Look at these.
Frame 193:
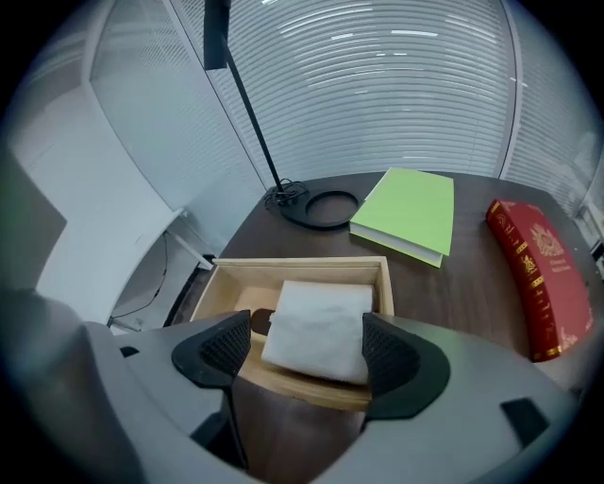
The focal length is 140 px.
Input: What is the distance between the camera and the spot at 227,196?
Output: Roughly 76.6 centimetres
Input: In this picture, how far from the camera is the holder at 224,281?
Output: Roughly 20.2 centimetres
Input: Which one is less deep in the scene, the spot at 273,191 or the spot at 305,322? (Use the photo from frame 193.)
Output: The spot at 305,322
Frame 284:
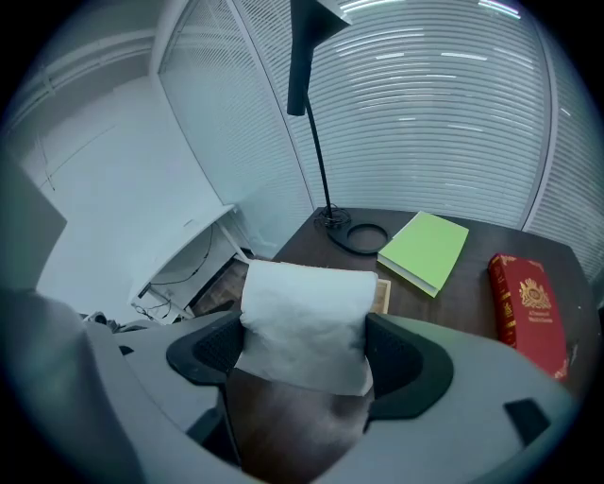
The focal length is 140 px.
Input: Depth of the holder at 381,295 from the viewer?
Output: Roughly 21.4 centimetres
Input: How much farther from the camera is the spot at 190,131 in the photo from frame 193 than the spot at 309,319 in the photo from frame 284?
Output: 39.9 centimetres
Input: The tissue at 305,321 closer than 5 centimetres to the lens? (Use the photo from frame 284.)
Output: No
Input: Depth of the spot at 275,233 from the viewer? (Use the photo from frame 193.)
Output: Roughly 31.9 centimetres
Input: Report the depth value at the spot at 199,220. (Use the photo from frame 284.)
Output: Roughly 113.2 centimetres
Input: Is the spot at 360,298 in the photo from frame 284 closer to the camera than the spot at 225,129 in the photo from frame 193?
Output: Yes
